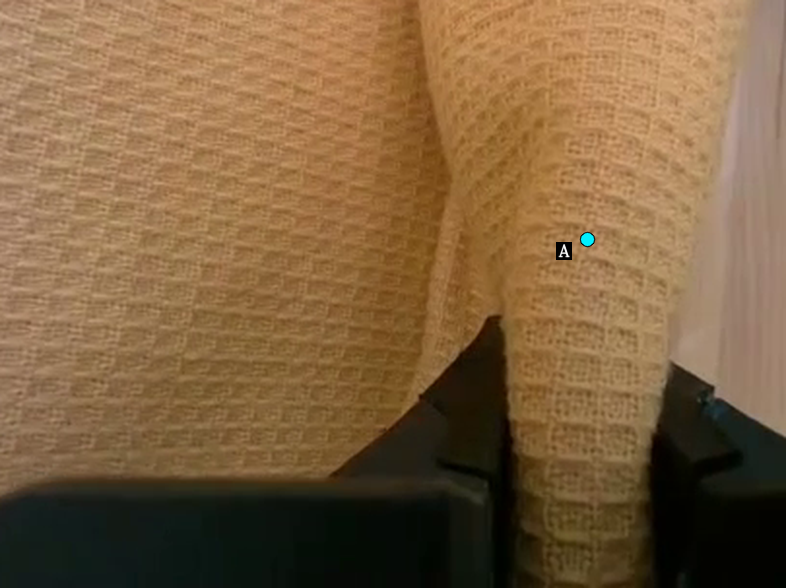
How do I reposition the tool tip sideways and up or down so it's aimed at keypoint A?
Right by 0.2 cm, up by 3.0 cm

